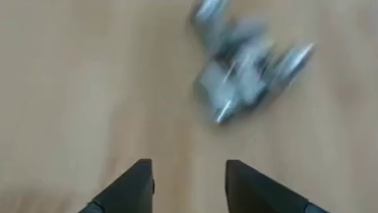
Q: My fingers vs the sockets @ 244,72: how far apart, left to right?
[A] right: 4.3 centimeters
[B] left: 4.3 centimeters
A: A
Q: Along the approach direction, how far must the gripper still advance to reach the sockets @ 244,72?
[A] 18.1 centimeters
[B] 10.9 centimeters
A: B
